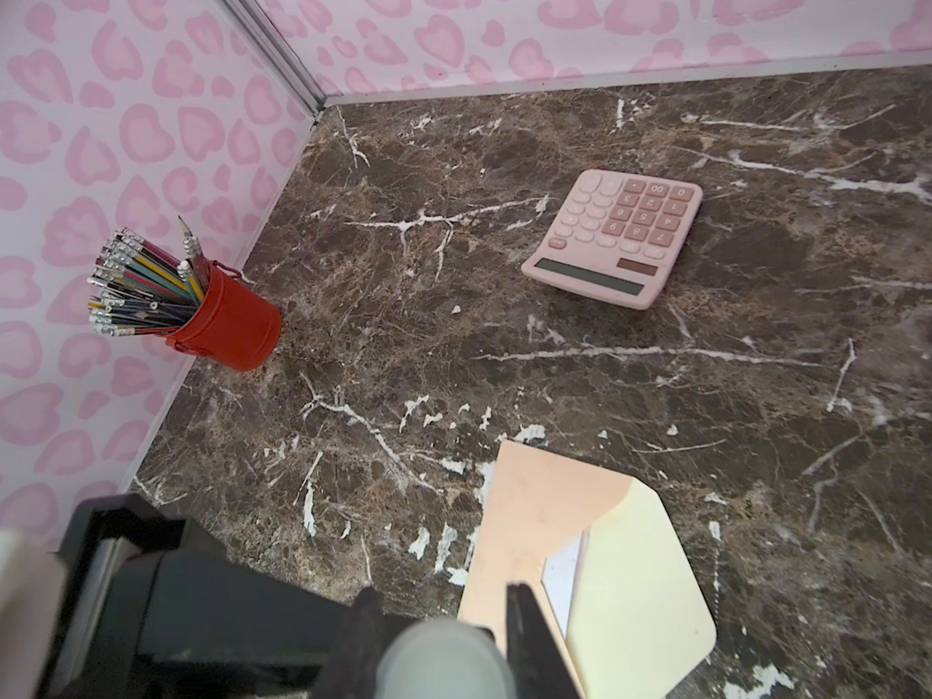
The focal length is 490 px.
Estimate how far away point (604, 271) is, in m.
0.434
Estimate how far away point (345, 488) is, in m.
0.486
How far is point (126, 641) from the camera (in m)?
0.102
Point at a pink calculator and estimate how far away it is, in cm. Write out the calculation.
Location: (614, 239)
Edge pixels: (560, 209), (675, 257)
Apparent size = sqrt((675 - 560)^2 + (257 - 209)^2) = 125 px
Physical size: about 11.6 cm
Depth = focal length * physical size / apparent size = 490 * 11.6 / 125 = 45.5 cm
